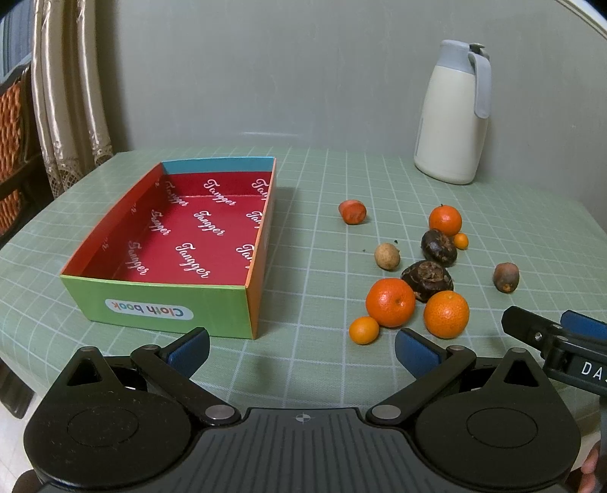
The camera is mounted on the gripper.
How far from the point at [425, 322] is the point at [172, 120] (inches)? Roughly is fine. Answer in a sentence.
The direct distance between the point at [172, 120] and the point at [425, 322] works out to 28 inches.
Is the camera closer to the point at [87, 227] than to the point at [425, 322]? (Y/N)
N.
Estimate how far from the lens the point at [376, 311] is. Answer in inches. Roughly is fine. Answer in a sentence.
Measured from the camera, the point at [376, 311] is 8 inches away.
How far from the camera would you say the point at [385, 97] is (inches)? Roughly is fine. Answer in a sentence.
The depth of the point at [385, 97] is 20 inches.
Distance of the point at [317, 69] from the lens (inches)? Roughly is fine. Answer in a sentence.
The distance from the camera to the point at [317, 69] is 19 inches.
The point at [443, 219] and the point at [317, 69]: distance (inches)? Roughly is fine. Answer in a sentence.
The point at [443, 219] and the point at [317, 69] are 16 inches apart.
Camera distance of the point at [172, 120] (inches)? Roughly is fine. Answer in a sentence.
By my estimate, the point at [172, 120] is 23 inches from the camera.
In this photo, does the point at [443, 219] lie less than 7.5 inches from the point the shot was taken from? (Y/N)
N.
